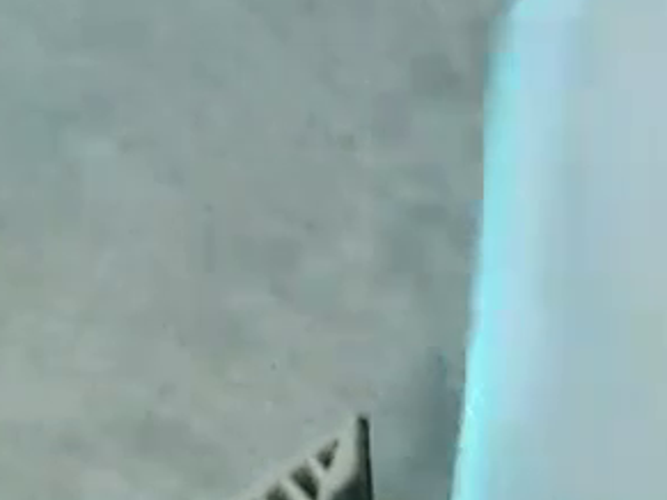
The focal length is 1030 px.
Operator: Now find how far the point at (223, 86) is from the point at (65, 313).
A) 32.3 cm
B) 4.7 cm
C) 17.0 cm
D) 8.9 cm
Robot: D
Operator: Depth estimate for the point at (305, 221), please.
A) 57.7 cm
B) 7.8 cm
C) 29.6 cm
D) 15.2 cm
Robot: C
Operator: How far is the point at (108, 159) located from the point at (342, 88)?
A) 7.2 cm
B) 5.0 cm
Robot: A
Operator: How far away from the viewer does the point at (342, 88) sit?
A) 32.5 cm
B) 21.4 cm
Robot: A
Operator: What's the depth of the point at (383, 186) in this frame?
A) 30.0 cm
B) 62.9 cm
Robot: A
